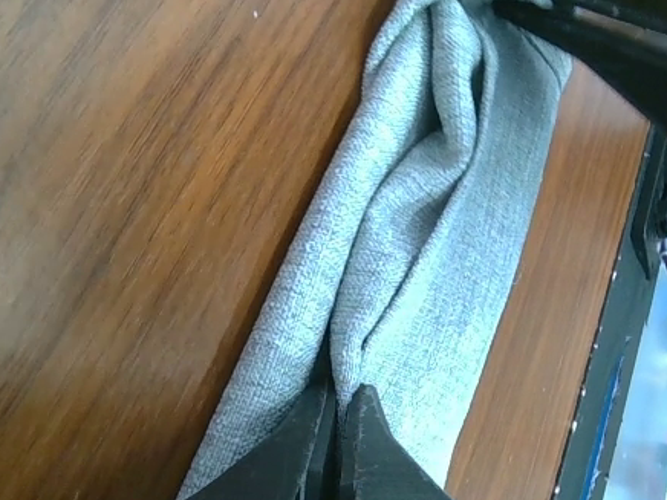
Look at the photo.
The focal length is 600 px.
1. please estimate depth for the point at <5, 167>
The picture puts the point at <5, 167> at a depth of 3.6 inches.
2. please estimate depth for the point at <450, 42>
The picture puts the point at <450, 42> at a depth of 6.4 inches.
3. please estimate depth for the point at <302, 66>
The picture puts the point at <302, 66> at a depth of 5.6 inches.
